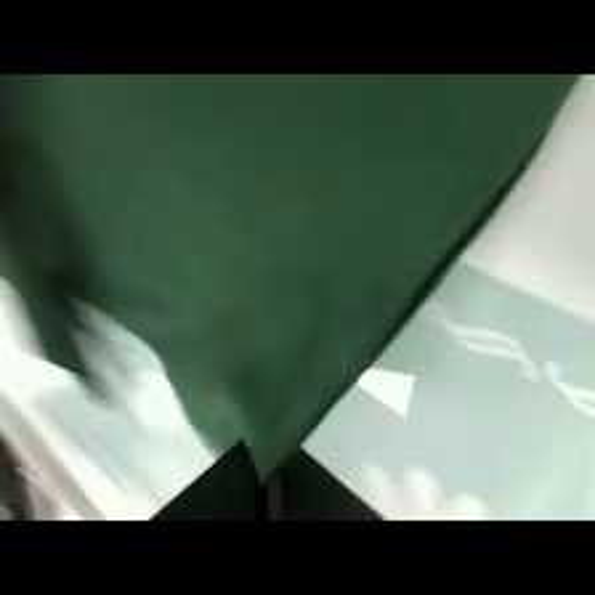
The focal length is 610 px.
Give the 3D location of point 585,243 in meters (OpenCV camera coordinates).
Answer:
(0.074, -0.020, 0.137)

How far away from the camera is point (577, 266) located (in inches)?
5.57

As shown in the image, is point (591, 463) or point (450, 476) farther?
point (450, 476)

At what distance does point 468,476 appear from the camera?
0.616ft

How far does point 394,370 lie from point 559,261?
6.6 centimetres

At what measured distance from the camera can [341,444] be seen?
229 mm

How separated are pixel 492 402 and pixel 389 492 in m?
0.06

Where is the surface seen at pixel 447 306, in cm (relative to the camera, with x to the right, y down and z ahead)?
(5.4, -0.7, 17.5)

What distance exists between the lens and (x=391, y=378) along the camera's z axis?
199 millimetres

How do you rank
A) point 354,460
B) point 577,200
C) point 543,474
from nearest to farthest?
point 577,200
point 543,474
point 354,460

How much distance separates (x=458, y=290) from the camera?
170 millimetres

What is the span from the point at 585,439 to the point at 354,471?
0.09 meters

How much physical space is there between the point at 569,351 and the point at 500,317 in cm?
1.9

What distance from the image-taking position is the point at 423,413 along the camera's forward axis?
19.3 cm

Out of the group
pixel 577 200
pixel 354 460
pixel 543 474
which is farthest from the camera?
pixel 354 460

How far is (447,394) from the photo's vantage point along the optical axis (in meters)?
0.18

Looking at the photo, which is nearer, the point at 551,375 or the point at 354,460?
the point at 551,375

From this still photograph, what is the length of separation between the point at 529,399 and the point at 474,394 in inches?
0.64

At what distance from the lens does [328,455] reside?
0.24 m

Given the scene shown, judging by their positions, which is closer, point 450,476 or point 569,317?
point 569,317

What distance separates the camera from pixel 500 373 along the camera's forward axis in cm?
16.8

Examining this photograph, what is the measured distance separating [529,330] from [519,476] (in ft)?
0.15

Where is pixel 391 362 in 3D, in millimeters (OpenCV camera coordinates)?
(43, 10, 197)
